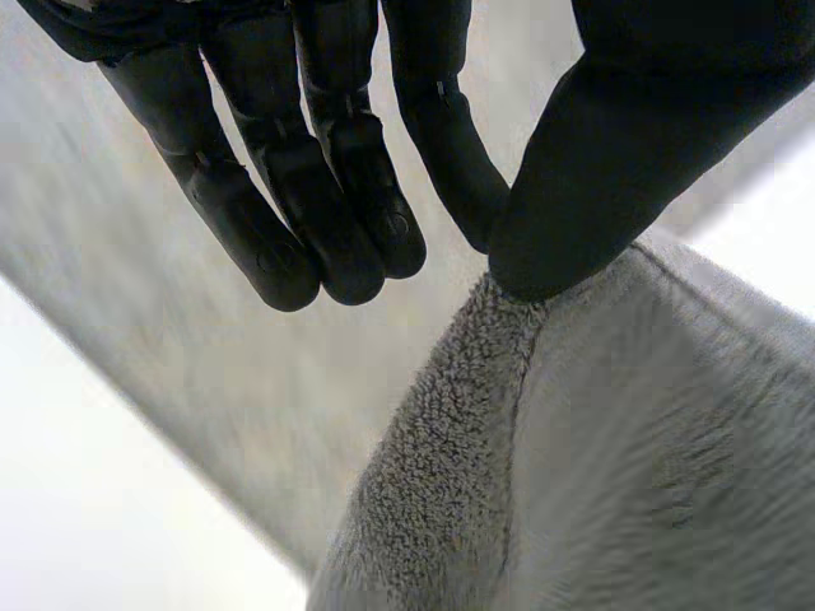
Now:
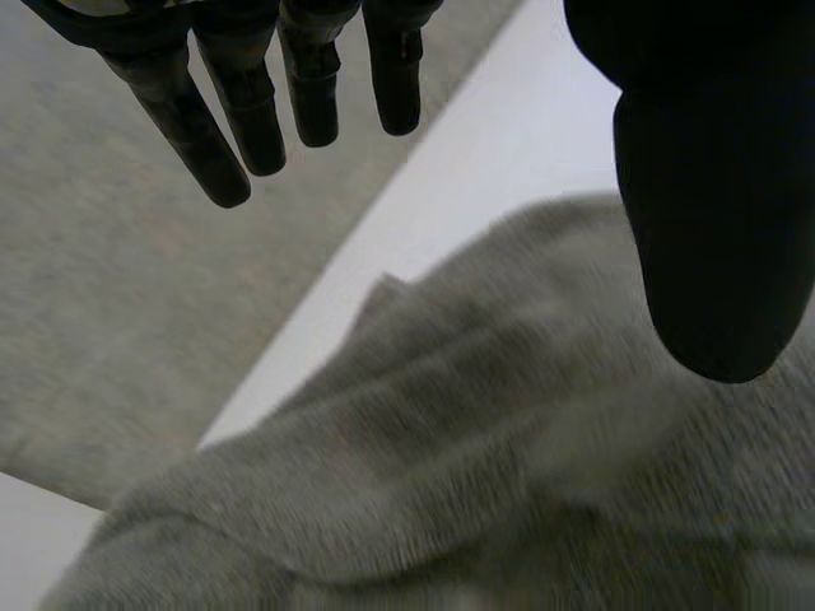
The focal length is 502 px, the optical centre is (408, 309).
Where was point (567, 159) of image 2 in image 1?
out of view
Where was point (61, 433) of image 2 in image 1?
[270, 471]
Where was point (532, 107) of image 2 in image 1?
out of view
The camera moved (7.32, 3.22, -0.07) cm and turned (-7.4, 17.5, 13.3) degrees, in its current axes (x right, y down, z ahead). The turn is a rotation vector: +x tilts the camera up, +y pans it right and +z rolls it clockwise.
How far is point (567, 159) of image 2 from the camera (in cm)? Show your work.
Same point in image 1: out of view, so can't triangulate
Depth by eye: about 35.6 cm
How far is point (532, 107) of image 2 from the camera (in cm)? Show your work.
Same point in image 1: out of view, so can't triangulate
Depth by eye: about 43.7 cm
